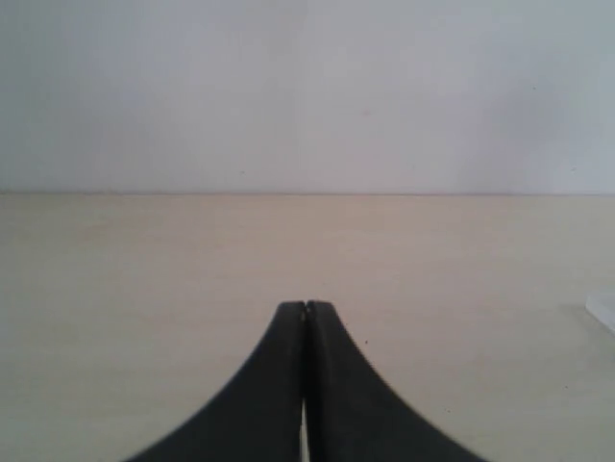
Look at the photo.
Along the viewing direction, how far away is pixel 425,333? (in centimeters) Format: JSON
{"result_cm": 42.7}
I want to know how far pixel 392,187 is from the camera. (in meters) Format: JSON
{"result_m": 0.705}
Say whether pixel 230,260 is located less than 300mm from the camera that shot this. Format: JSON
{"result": false}
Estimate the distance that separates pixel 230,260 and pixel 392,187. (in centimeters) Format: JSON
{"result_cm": 29.4}
